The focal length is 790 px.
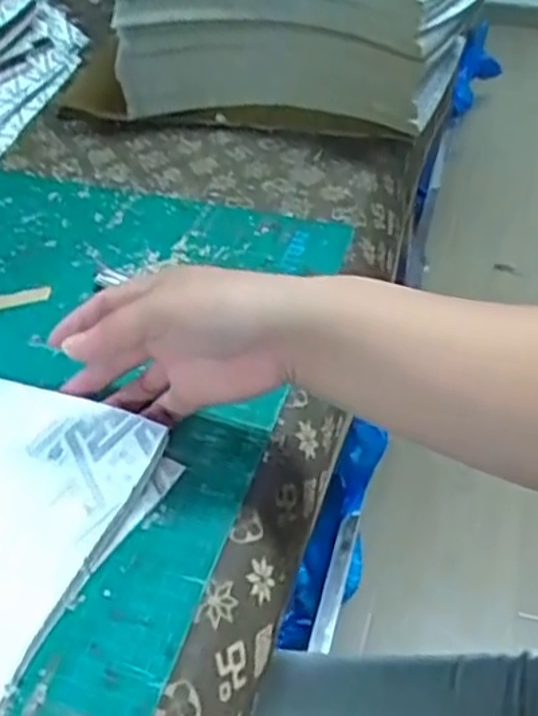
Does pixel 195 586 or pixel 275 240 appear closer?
pixel 195 586

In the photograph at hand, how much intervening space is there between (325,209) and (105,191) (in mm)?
178

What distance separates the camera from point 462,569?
4.063ft

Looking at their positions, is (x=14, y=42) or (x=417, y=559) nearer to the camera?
(x=14, y=42)

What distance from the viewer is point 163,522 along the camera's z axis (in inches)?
16.38

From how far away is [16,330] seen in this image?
1.704ft

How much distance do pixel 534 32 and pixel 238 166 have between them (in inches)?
57.29

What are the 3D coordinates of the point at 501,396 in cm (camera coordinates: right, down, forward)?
(11.2, 1.8, 38.3)

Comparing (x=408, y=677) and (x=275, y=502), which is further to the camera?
(x=408, y=677)

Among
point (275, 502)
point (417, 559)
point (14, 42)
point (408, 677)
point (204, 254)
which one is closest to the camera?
point (275, 502)

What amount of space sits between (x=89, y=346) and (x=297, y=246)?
0.22 m

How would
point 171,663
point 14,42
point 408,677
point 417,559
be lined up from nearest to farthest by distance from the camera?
1. point 171,663
2. point 408,677
3. point 14,42
4. point 417,559

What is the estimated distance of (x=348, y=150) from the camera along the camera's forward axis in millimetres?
647

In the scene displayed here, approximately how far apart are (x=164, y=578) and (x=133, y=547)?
2.4cm

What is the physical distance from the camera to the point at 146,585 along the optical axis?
0.39 metres

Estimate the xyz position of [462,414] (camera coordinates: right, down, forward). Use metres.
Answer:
(0.095, 0.028, 0.390)

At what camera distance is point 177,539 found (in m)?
0.41

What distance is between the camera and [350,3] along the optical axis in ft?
1.88

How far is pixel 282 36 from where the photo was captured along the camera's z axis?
2.068ft

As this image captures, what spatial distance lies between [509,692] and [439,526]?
2.391 ft

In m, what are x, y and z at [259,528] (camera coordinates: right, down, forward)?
(-0.005, 0.089, 0.423)

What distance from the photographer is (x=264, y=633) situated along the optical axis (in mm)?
414

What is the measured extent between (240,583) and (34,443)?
0.13m
